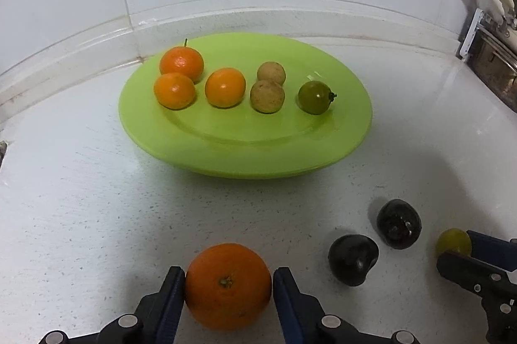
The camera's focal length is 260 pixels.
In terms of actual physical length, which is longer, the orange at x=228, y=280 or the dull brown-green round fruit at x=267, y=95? orange
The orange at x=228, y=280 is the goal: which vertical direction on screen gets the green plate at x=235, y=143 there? down
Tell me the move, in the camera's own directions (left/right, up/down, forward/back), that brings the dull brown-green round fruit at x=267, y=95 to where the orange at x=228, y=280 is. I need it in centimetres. left 2.9, down 11.3, back 7.5
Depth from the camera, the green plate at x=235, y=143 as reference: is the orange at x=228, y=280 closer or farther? closer
